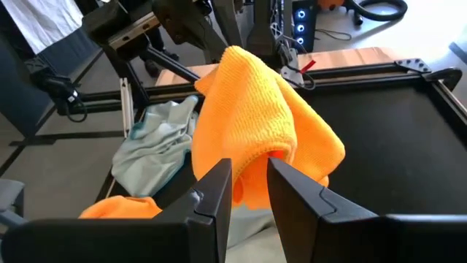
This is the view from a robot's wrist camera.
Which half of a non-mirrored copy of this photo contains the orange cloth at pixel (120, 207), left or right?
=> left
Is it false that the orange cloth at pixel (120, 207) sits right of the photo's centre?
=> yes
